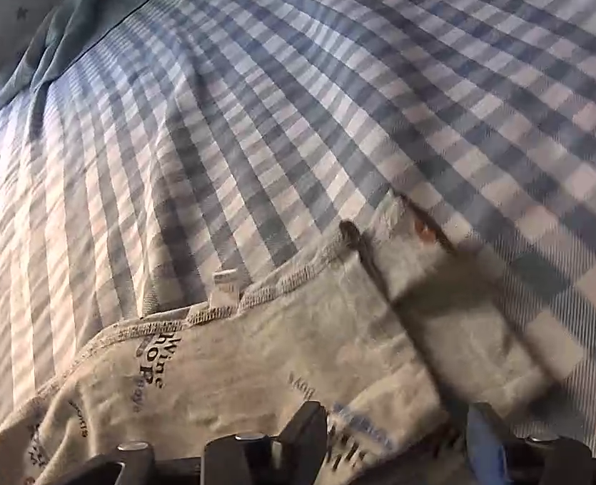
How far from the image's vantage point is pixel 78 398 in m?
0.283

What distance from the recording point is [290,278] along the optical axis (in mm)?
258

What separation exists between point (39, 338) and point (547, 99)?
40.0cm

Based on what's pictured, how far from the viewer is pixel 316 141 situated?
0.329 metres

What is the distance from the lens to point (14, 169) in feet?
2.229

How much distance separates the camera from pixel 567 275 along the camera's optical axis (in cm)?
19.5

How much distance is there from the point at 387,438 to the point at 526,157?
0.147 meters

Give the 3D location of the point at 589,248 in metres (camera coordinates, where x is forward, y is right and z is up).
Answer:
(0.195, 0.118, -0.001)

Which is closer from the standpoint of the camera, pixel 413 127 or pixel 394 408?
pixel 394 408

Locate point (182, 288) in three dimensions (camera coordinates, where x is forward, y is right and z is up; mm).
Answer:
(315, -70, -27)

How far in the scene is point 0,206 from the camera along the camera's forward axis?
63.1cm

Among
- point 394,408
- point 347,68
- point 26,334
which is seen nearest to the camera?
point 394,408

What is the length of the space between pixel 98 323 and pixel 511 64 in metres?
0.306

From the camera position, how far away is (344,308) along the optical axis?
22.7 centimetres

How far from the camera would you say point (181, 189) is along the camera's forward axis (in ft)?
1.193

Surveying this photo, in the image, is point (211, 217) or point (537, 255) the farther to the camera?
point (211, 217)

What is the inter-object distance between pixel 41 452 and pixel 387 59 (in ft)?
1.078

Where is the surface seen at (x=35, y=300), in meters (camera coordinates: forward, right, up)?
(0.432, -0.236, -0.046)

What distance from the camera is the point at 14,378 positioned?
0.389m

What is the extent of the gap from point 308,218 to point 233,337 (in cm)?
8.0

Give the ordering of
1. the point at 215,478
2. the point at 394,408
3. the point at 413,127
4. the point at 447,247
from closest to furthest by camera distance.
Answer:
the point at 215,478 → the point at 394,408 → the point at 447,247 → the point at 413,127

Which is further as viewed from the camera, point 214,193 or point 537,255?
point 214,193

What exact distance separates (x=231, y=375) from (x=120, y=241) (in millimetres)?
189
